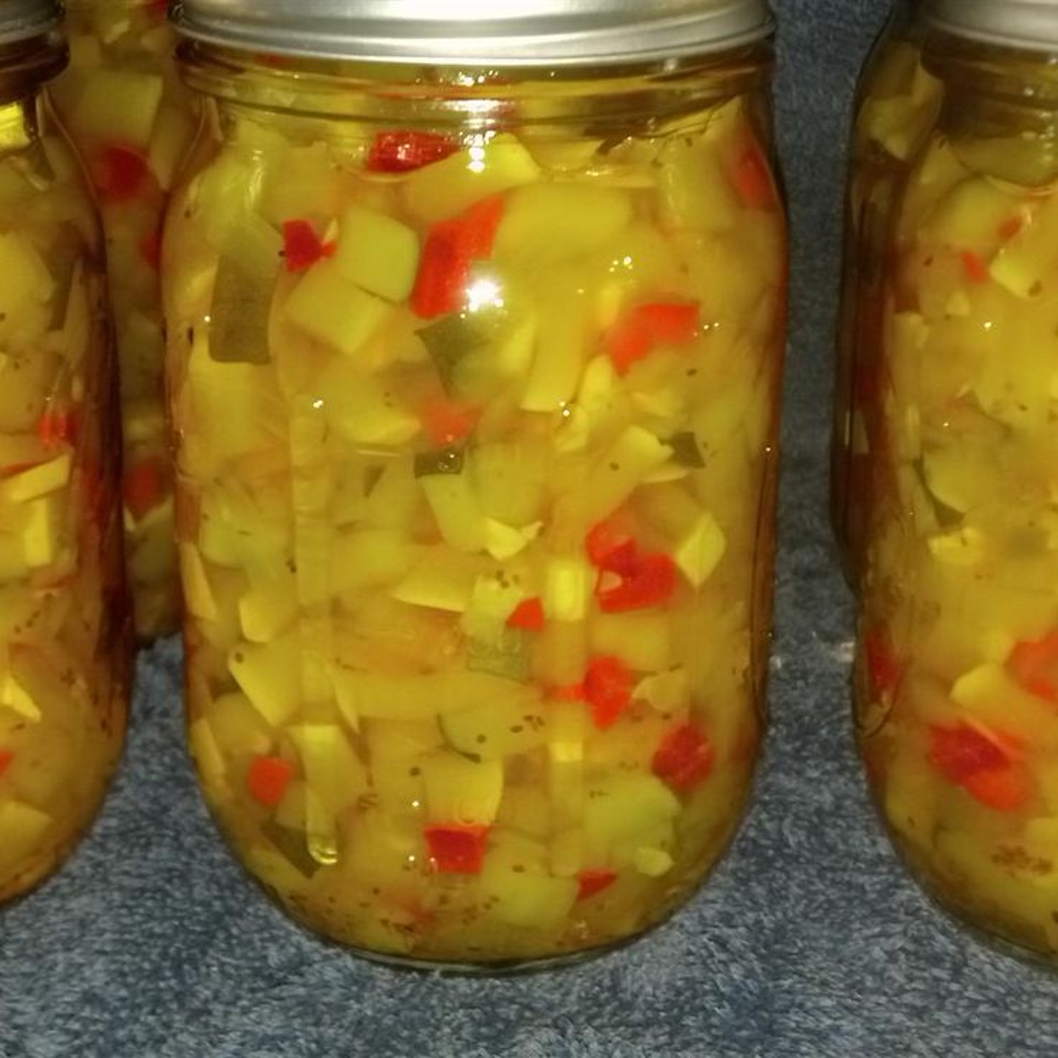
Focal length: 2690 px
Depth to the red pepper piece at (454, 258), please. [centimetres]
34.2 cm
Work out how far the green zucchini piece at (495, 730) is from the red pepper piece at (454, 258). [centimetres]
6.5 cm
